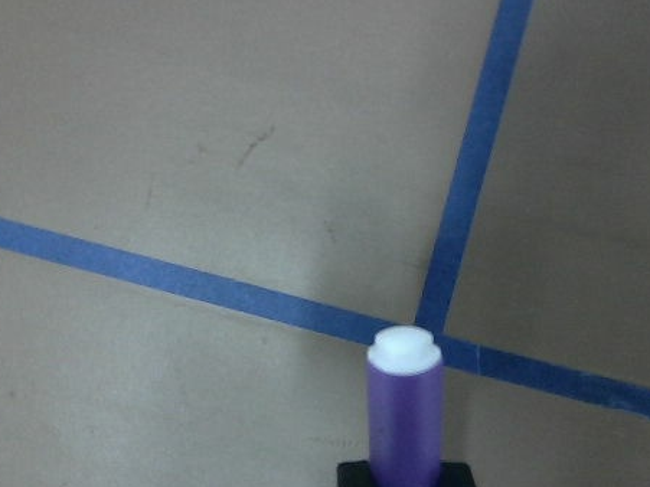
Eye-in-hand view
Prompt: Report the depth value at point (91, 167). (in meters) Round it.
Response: 0.23 m.

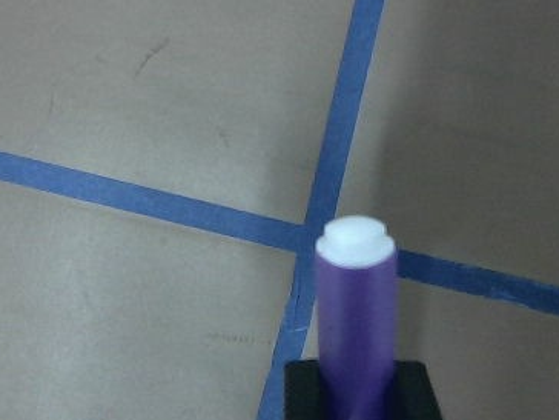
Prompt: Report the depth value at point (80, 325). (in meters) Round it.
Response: 0.26 m.

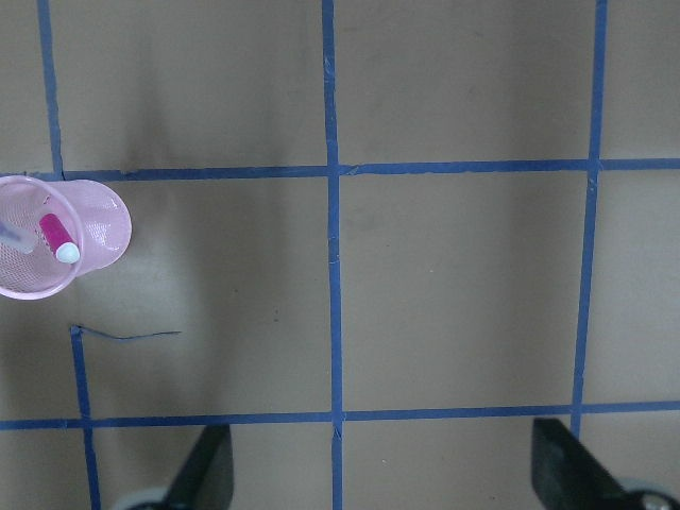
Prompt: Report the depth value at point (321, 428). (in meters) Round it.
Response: 0.49 m.

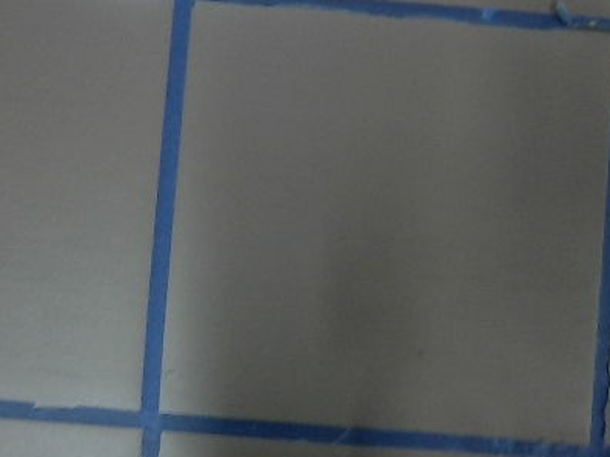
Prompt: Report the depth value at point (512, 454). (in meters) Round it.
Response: 0.39 m.

